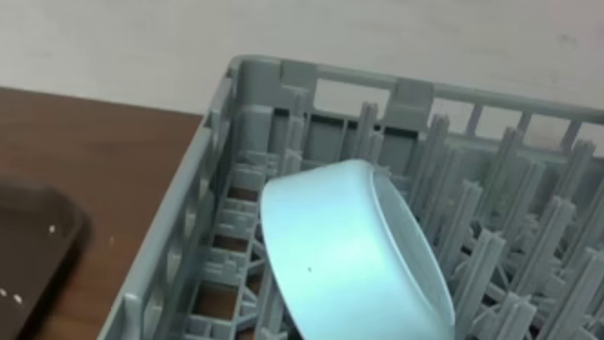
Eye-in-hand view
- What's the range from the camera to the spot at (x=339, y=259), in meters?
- Estimated at 0.246 meters.
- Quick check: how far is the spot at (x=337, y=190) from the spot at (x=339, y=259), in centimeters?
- Straight line: 3.5 centimeters.
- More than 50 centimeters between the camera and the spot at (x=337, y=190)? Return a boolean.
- false
